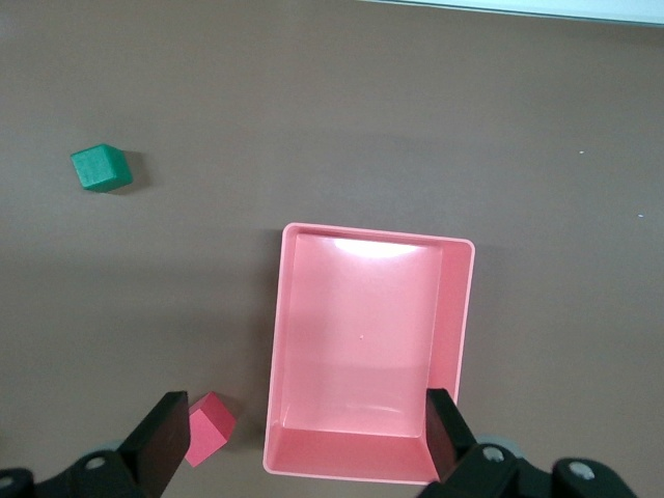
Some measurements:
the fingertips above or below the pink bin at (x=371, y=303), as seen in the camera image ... below
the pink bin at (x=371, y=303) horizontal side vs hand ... right
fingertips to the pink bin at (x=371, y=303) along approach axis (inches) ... 17
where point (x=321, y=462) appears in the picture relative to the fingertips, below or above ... below
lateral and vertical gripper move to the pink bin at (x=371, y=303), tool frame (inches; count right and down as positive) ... (3, 3)
